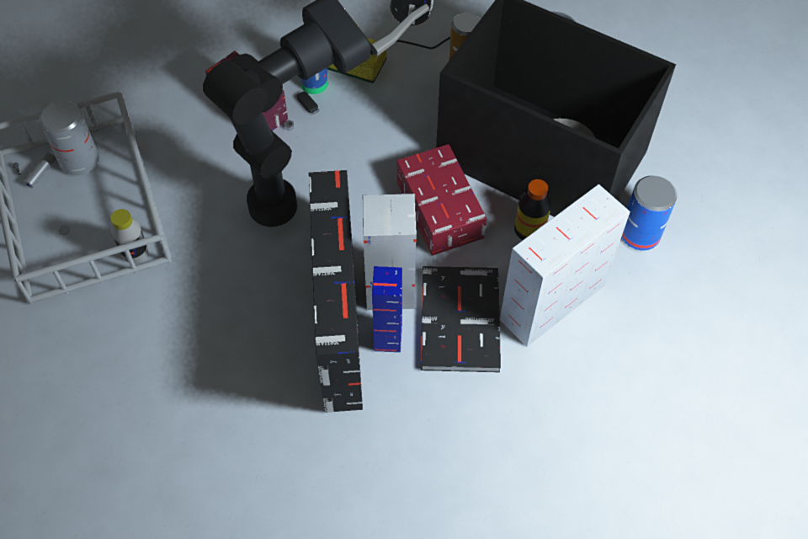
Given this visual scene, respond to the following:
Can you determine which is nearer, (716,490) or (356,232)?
(716,490)

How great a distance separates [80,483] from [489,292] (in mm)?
662

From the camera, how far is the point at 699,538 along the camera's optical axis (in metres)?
1.425

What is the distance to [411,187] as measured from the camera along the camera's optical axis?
1650mm

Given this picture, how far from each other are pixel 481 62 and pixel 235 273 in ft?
1.740

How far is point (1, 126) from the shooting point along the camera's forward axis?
1693 mm

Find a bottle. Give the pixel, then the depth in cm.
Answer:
[128, 234], 158.4 cm

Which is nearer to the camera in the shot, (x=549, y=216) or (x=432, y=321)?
(x=432, y=321)

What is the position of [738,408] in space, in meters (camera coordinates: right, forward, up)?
(0.492, 1.524, -0.205)

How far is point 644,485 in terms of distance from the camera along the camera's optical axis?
146.3cm

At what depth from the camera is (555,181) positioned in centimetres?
162.0

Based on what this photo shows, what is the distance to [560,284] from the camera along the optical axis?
1.468m

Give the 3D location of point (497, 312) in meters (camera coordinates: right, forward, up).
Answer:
(0.144, 1.587, -0.065)

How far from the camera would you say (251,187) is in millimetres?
1683

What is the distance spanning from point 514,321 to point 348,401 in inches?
10.97

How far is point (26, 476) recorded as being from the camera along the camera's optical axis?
146.6cm

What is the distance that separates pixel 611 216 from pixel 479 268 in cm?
26.0
